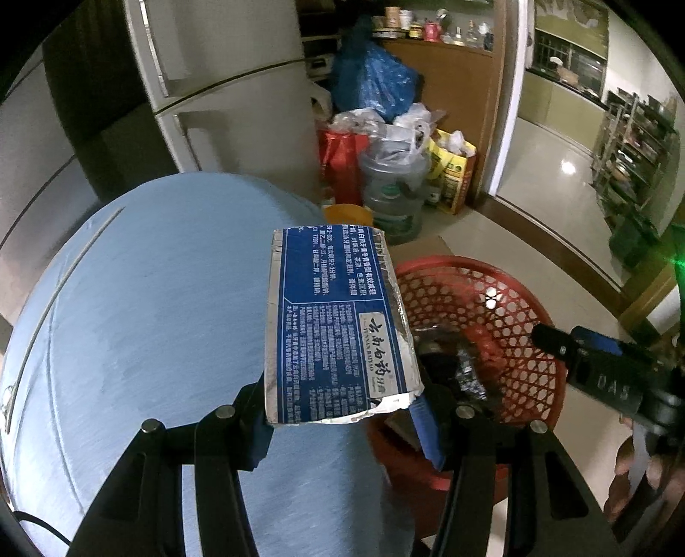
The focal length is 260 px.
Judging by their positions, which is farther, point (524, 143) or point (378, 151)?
point (524, 143)

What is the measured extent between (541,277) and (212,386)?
123.3cm

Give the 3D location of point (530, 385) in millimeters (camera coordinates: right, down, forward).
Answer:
(217, 106, 230)

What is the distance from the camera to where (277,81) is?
0.618 meters

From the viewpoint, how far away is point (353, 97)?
96.1cm

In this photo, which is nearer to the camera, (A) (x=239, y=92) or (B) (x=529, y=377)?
(B) (x=529, y=377)

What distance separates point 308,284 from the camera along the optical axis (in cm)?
10.9

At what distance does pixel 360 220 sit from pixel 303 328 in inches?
32.55

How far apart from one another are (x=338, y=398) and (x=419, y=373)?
0.030m

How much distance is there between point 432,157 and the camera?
95.8 centimetres

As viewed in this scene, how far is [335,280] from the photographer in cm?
11.0

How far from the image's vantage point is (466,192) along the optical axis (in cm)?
107.5

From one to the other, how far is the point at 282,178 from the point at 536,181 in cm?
171.5

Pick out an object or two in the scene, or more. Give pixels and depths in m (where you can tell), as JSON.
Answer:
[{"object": "blue toothpaste box", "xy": [338, 326], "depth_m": 0.098}, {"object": "red mesh basket", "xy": [514, 291]}, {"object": "light-blue round table", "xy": [150, 309], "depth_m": 0.219}]

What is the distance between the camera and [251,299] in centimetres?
21.3

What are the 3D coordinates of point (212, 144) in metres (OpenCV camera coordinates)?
(-0.381, -0.441, 0.625)

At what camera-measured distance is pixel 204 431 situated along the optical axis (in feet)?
0.202

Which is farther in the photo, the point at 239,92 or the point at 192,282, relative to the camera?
the point at 239,92
